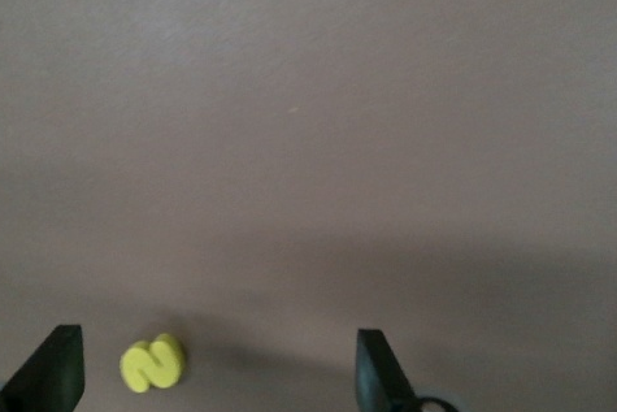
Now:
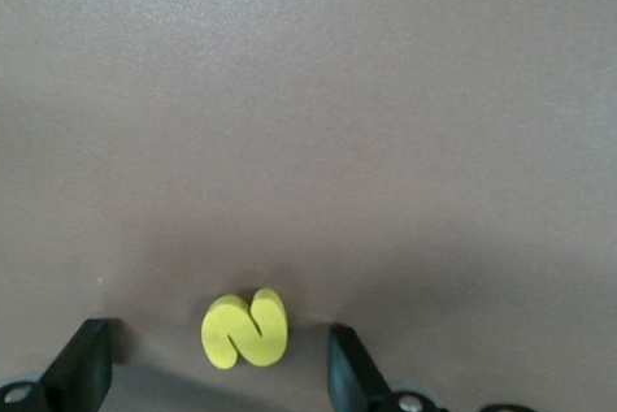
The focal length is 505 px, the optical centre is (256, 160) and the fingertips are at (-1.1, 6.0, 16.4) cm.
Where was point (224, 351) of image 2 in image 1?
[139, 380]
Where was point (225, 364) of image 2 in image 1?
[140, 389]
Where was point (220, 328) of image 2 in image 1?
[133, 365]
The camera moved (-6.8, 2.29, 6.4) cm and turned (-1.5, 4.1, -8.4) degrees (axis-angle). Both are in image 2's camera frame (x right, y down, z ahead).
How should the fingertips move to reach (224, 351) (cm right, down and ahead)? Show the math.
Same point in image 1: (139, 380)
Lens distortion: small
Corrected for the turn = (139, 380) rotated by (1.5, -4.1, 8.4) degrees = (71, 347)
Parallax in x = 71 - 224 = -153 px
Pixels from centre = 71 - 256 = -185 px
Depth = (focal length * move right - pixels from centre * move ahead) / parallax = (505 * (-6.8) - (-185) * 6.4) / (-153) = (-3434 - (-1184)) / (-153) = -2250 / (-153) = 14.7 cm
Right of the camera = (x - centre x) * depth / focal length = (224 - 256) * 14.7 / 505 = -0.9 cm
Down from the camera = (y - centre y) * depth / focal length = (351 - 160) * 14.7 / 505 = 5.6 cm
Offset = (right, down, depth) - fingertips = (-0.9, 5.6, 14.7) - (-1.1, 6.0, 16.4) = (0.2, -0.4, -1.7) cm
Is that point where the fingertips would close? yes
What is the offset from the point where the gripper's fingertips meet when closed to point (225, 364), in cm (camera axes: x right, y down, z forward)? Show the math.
Same point in image 1: (140, 389)
Lens distortion: small
Corrected for the turn = (140, 389) rotated by (1.5, -4.1, 8.4) degrees = (71, 356)
Parallax in x = 71 - 225 = -154 px
Pixels from centre = 71 - 256 = -185 px
Depth = (focal length * move right - pixels from centre * move ahead) / parallax = (505 * (-6.8) - (-185) * 6.4) / (-154) = (-3434 - (-1184)) / (-154) = -2250 / (-154) = 14.6 cm
Right of the camera = (x - centre x) * depth / focal length = (225 - 256) * 14.6 / 505 = -0.9 cm
Down from the camera = (y - centre y) * depth / focal length = (364 - 160) * 14.6 / 505 = 5.9 cm
Offset = (right, down, depth) - fingertips = (-0.9, 5.9, 14.6) - (-1.1, 6.0, 16.4) = (0.2, -0.1, -1.8) cm
Is that point where the fingertips would close? yes
